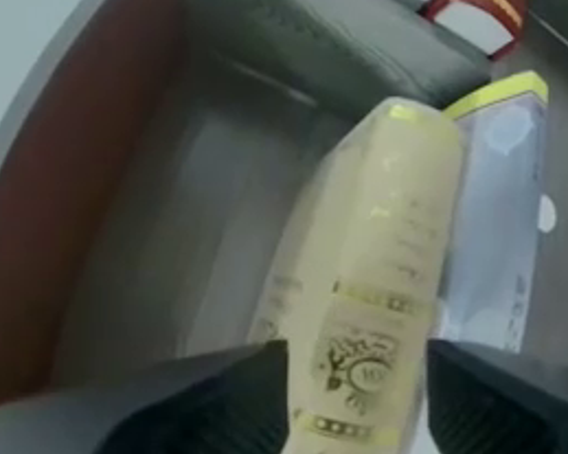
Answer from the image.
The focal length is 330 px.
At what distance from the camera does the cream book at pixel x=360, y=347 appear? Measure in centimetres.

11 cm.

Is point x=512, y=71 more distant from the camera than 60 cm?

Nope

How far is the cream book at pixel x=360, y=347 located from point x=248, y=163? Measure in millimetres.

About 192 mm apart.

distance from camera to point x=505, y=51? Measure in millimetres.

The camera is 143 mm from point x=505, y=51.

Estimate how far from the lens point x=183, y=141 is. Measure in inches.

Roughly 10 in from the viewpoint.

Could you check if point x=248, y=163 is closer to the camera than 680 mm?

Yep

